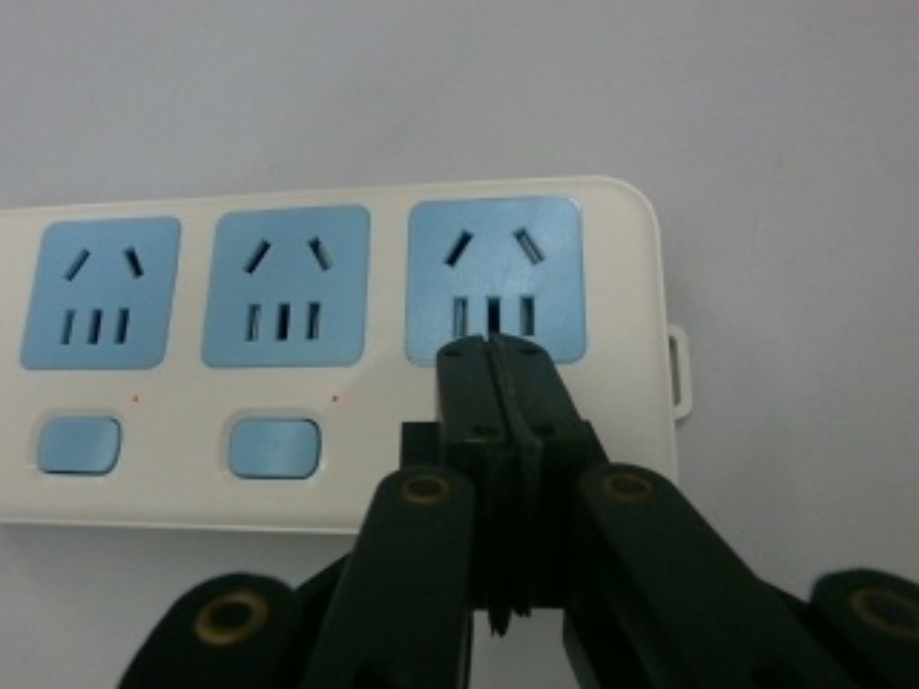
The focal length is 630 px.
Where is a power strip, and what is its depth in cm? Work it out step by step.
Location: (165, 371)
Endpoints: (263, 195), (283, 530)
Apparent size = sqrt((283 - 263)^2 + (530 - 195)^2) = 336 px
True size ≈ 7.0 cm
Depth = focal length * true size / apparent size = 630 * 7.0 / 336 = 13.1 cm
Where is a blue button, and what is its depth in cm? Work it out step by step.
Location: (78, 437)
Endpoints: (78, 417), (78, 472)
Apparent size = 472 - 417 = 55 px
True size ≈ 1.1 cm
Depth = focal length * true size / apparent size = 630 * 1.1 / 55 = 12.6 cm
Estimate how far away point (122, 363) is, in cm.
12.9
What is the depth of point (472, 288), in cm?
12.2
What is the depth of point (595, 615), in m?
0.070
